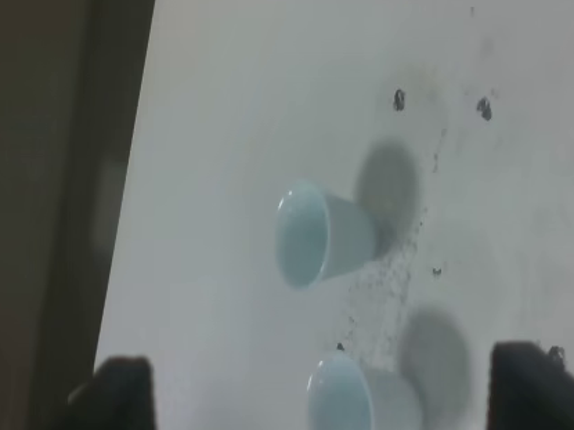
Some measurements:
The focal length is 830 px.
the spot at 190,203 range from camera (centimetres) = 66.8
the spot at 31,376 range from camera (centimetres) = 203.7
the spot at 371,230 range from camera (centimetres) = 42.3
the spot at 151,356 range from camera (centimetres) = 71.3
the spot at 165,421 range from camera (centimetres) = 67.2
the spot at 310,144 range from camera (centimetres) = 50.2
